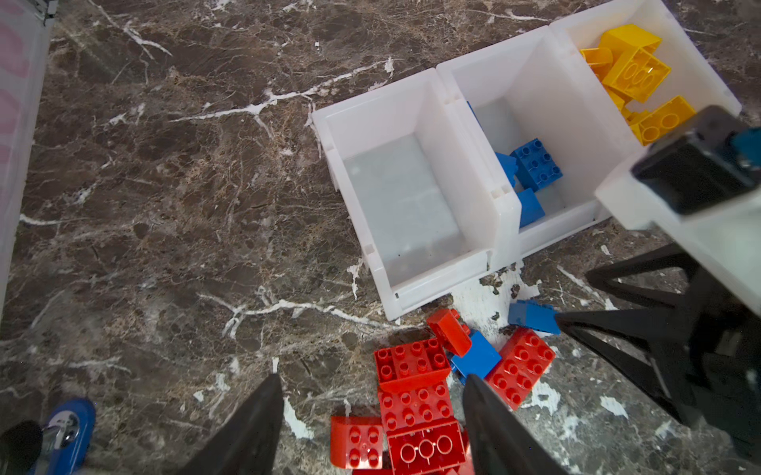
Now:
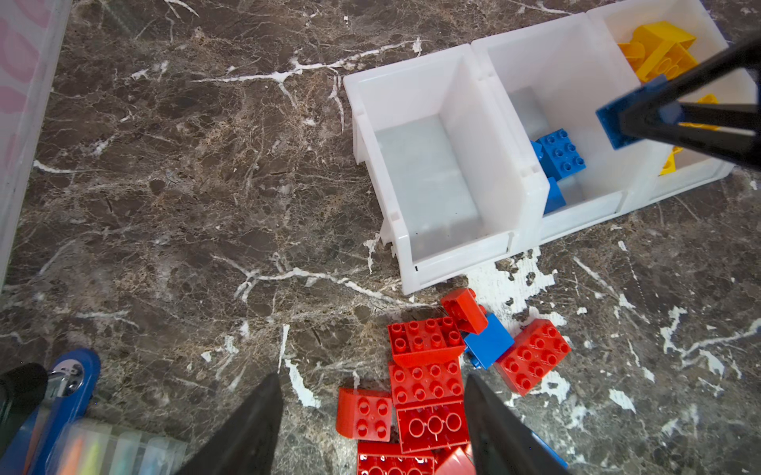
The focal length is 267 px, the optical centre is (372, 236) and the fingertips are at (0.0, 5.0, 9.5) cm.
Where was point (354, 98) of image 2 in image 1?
[323, 133]
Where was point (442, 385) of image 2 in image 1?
[431, 408]
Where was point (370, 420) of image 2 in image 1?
[362, 449]
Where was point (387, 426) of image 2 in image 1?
[379, 454]
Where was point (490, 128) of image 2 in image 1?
[459, 150]
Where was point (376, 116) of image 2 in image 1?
[348, 146]
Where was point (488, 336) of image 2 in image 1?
[473, 355]
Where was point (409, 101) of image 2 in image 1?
[381, 126]
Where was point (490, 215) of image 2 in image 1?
[470, 232]
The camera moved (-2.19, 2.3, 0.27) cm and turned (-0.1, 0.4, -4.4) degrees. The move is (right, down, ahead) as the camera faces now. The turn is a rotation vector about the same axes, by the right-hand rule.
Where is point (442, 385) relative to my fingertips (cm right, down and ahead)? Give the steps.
Same point in image 1: (431, 408)
Lens distortion: small
With the camera's turn undone = (431, 408) rotated by (0.1, -0.4, 4.4) degrees = (416, 411)
Shift in x = 416 - 442 = -26 px
Pixels from centre = 416 - 372 = 44 px
Depth = (focal length * move right - pixels from centre * move ahead) / shift = (267 * (-2.19) - 44 * 0.27) / (-26) = (-584.73 - 11.88) / (-26) = -596.61 / (-26) = 22.9 cm
Right of the camera: about 6.1 cm
Down from the camera: about 11.9 cm
Offset = (right, down, depth) - fingertips = (6.1, 11.9, 22.9) - (0.0, 5.0, 9.5) = (6.1, 6.9, 13.4) cm
If I closed now, would that point be between the fingertips? no
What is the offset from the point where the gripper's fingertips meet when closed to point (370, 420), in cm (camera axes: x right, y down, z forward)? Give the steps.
Same point in image 1: (362, 449)
Lens distortion: small, but non-square pixels can throw off triangulation
Depth by eye: about 22.5 cm
Right of the camera: about -0.1 cm
Down from the camera: about 14.6 cm
Offset = (right, down, depth) - fingertips = (-0.1, 14.6, 22.5) - (0.0, 5.0, 9.5) = (-0.1, 9.6, 13.0) cm
If I closed now, would that point be between the fingertips? no
